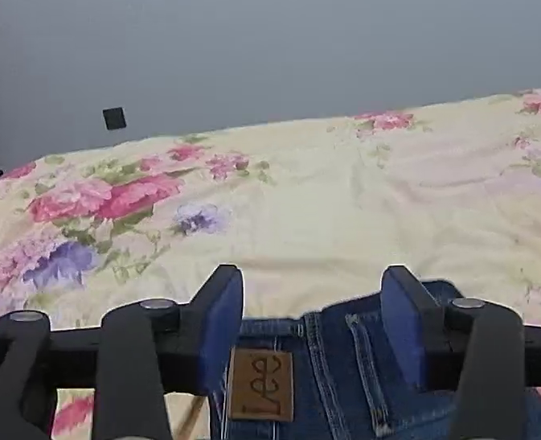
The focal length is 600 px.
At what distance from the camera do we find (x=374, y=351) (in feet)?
1.67

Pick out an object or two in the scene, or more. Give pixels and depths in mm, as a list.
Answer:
- brown leather label [260,386]: 488 mm
- jeans [354,371]: 497 mm

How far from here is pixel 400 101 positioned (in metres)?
2.09

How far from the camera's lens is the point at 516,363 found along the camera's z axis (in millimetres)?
82

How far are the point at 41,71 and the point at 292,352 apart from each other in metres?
2.00

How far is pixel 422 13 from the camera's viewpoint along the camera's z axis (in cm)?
191.4

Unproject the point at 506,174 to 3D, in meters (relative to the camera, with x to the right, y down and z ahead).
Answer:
(0.319, -0.055, 0.766)

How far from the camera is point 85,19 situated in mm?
2052

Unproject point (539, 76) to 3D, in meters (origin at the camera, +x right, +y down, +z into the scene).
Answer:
(0.977, -0.503, 1.974)

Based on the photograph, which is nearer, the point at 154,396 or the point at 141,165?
the point at 154,396

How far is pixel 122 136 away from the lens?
2.27 metres

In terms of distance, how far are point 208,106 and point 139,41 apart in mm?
352

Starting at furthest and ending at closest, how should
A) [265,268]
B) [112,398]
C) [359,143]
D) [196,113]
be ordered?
1. [196,113]
2. [359,143]
3. [265,268]
4. [112,398]

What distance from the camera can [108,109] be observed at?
2215mm

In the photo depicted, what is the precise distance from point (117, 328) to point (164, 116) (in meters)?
2.18

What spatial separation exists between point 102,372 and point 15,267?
752 millimetres

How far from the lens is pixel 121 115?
2225mm

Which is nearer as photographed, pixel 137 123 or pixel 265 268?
pixel 265 268
